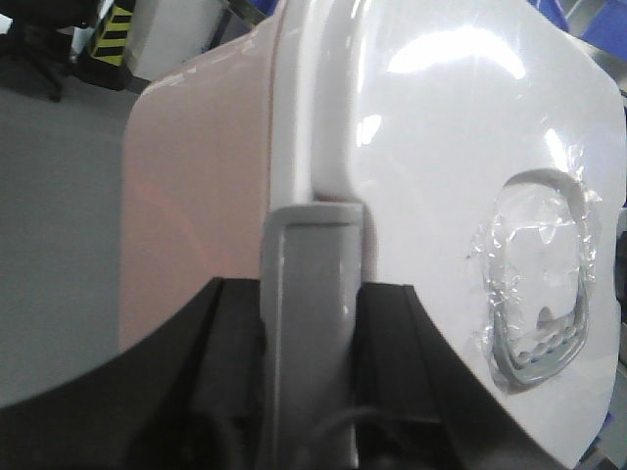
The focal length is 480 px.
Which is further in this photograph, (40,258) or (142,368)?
(40,258)

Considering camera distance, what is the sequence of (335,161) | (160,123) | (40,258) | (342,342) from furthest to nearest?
1. (40,258)
2. (160,123)
3. (335,161)
4. (342,342)

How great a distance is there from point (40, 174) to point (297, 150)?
1.57m

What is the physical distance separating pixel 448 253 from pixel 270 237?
0.341 feet

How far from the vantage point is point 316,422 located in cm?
9.7

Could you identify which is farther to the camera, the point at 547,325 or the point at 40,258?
the point at 40,258

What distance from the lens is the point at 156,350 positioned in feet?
0.27

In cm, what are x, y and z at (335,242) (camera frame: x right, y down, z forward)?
(0.7, 0.6, 10.6)

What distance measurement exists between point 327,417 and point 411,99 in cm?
10.8

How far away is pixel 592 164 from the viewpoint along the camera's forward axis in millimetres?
279

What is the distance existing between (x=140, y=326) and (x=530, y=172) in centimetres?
21.6

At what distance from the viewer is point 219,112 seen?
17.3 centimetres

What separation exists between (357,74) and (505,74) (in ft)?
0.34

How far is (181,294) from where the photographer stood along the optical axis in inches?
8.54

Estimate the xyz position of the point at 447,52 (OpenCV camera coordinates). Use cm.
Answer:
(5.3, -6.0, 18.0)

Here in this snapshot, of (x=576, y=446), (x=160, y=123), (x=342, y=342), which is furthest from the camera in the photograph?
(x=576, y=446)

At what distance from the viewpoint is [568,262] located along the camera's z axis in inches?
10.58

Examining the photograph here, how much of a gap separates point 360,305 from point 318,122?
0.193ft

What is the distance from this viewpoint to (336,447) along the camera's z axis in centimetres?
9.8

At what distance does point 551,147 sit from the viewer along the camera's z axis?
0.24 meters

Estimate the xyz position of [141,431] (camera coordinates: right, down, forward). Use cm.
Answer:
(-2.0, 2.7, 6.0)

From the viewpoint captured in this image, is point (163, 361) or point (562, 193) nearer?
point (163, 361)

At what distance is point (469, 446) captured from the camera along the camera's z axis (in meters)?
0.06
